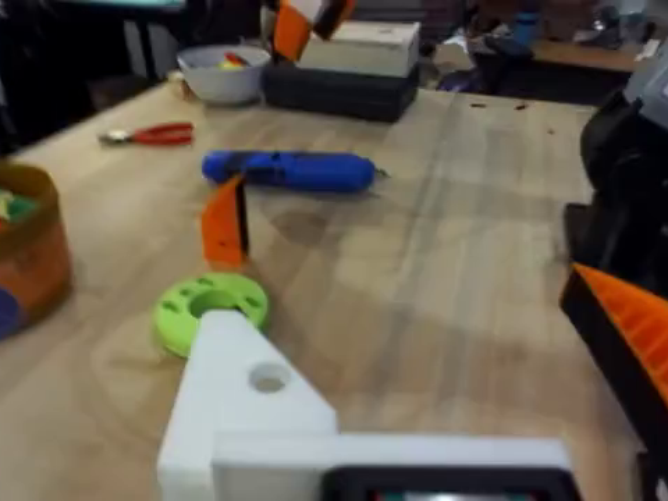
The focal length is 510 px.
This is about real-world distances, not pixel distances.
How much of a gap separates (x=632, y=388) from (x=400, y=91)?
680 millimetres

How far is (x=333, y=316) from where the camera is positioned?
422 mm

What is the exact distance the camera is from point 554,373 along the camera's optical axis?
37.8cm

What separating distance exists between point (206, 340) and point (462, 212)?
473 mm

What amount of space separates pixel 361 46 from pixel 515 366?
0.59m

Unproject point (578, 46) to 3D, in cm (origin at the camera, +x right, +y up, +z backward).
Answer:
(82.3, 68.6, -171.8)

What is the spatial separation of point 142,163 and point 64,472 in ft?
1.48

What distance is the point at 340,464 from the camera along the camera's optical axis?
9.8 cm

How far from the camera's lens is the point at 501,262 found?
1.618 ft

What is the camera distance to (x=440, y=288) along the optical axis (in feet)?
1.50

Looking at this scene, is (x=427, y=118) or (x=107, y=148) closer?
(x=107, y=148)

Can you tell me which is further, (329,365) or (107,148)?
(107,148)

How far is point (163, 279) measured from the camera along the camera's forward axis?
46.0 centimetres

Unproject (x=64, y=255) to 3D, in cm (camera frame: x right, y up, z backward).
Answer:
(-22.3, -0.4, -41.8)

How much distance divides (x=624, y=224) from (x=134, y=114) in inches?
28.02

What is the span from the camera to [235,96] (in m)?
0.84

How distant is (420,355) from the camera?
389 mm

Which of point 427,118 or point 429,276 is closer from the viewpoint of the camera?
point 429,276

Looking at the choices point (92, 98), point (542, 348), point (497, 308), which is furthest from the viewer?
point (92, 98)

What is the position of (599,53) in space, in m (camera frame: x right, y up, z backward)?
(0.862, 0.640, -1.657)

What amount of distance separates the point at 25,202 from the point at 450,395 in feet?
1.17

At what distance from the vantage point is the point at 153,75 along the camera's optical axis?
2.78 meters

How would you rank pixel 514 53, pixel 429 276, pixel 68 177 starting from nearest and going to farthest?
pixel 429 276 < pixel 68 177 < pixel 514 53
